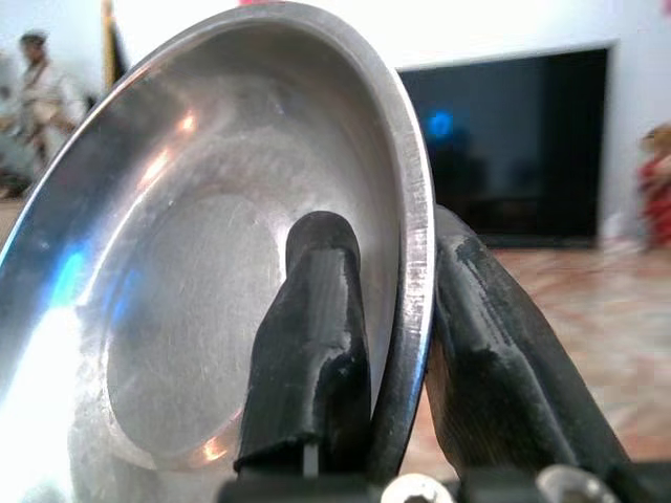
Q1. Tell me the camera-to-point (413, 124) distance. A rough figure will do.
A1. The depth is 8 cm.

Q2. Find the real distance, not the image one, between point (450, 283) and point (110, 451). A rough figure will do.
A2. About 14 cm, straight-line.

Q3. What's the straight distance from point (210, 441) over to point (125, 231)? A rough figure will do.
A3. Estimated: 10 cm.

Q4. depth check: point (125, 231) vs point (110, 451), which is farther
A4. Point (125, 231) sits farther back.

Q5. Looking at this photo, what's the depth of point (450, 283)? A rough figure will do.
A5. Somewhere near 7 cm.

